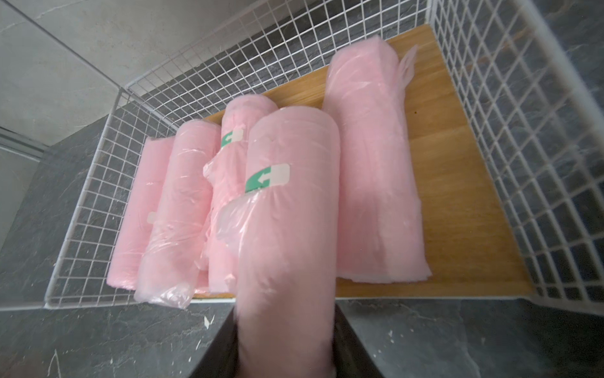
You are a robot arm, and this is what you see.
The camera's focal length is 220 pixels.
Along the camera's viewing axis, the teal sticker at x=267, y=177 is 8.8 centimetres out.
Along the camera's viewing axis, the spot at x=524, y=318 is 11.8 centimetres out.
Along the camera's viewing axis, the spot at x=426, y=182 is 14.3 centimetres out.
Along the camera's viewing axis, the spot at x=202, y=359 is 6.2 centimetres out.
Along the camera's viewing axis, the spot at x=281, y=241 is 7.7 centimetres out.
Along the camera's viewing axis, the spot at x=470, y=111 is 14.5 centimetres out.
